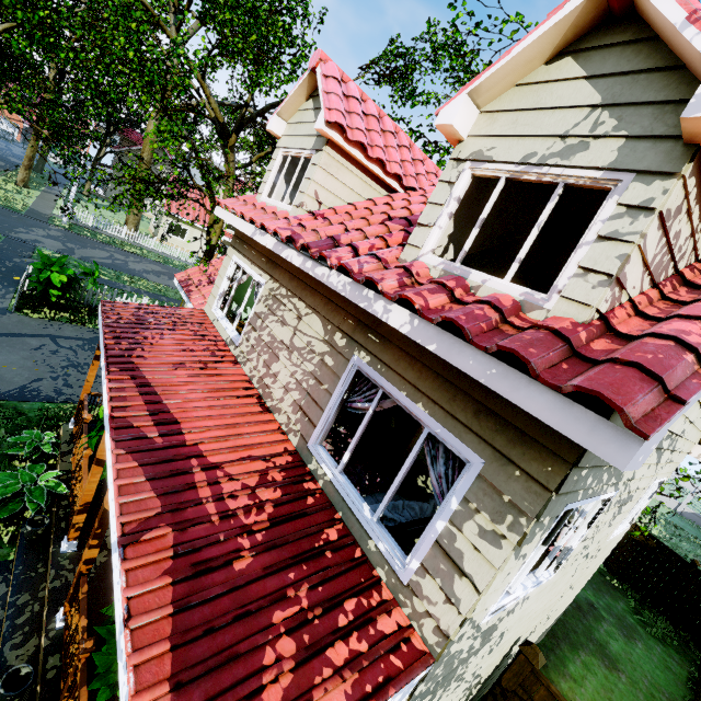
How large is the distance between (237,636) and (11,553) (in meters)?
5.64

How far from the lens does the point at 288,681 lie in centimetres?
247

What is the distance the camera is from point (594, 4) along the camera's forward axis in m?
2.86

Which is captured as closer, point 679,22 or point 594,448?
point 594,448

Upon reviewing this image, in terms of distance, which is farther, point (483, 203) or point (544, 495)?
point (483, 203)

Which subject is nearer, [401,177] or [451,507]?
[451,507]

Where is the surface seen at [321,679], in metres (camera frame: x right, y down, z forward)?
(-0.21, 2.38, 2.53)

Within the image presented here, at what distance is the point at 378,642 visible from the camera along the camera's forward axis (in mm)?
2865

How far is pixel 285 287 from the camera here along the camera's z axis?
19.5 feet

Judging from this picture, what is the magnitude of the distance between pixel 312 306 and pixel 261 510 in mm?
2824

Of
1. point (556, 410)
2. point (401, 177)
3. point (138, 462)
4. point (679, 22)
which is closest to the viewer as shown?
point (556, 410)

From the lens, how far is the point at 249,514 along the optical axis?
11.9 ft

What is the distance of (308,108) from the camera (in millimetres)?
6711

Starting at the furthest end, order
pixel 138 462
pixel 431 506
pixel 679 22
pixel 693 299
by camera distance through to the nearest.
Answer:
1. pixel 431 506
2. pixel 138 462
3. pixel 693 299
4. pixel 679 22

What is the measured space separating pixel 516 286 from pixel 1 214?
3047 centimetres

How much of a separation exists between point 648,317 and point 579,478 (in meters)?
1.38

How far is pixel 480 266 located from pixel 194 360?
791 centimetres

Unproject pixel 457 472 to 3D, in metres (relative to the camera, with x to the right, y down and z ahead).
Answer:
(0.98, 1.12, 3.22)

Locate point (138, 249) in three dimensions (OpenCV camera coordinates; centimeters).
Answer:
(-1781, -851, 2945)

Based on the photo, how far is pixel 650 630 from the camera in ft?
39.4

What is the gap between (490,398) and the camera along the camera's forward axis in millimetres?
2992

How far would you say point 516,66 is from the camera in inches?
130

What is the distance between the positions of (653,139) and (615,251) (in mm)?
839
